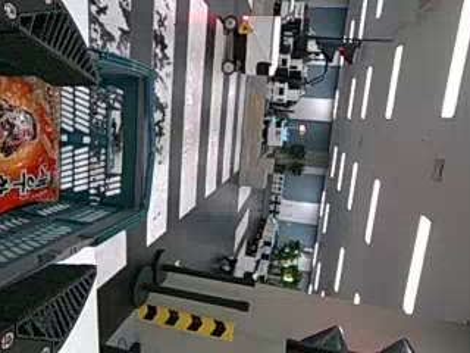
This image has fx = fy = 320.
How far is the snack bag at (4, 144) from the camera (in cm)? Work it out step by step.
True span ≈ 14.8 cm
Edges: (3, 77), (6, 209)
Span in the image = √((6 − 3)² + (209 − 77)²) = 132 px
Depth = focal length × true span / span in the image = 320 × 14.8 / 132 = 35.9 cm
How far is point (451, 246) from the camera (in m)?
3.084
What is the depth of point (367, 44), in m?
8.432
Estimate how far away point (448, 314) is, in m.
2.967
